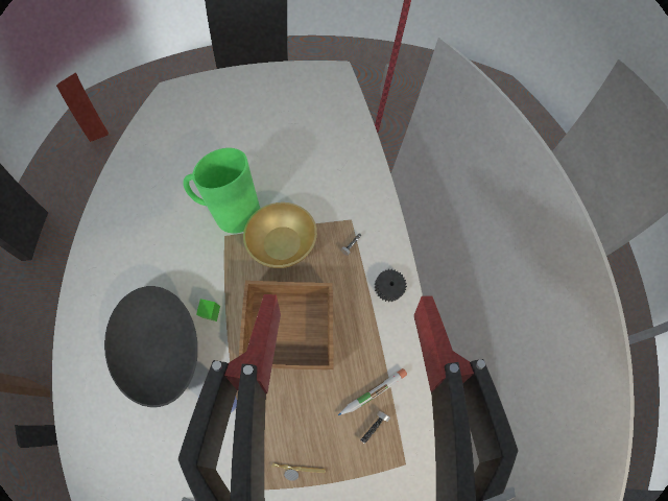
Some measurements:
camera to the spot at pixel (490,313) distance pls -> around 0.590 metres
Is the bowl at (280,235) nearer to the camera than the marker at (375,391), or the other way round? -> the marker
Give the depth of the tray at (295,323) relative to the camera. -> around 0.334 metres
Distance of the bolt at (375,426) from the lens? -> around 0.270 metres
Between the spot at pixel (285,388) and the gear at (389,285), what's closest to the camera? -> the spot at pixel (285,388)
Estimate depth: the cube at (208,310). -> around 0.310 metres
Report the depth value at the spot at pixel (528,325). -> around 0.442 metres
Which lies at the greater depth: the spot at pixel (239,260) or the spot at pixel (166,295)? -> the spot at pixel (239,260)
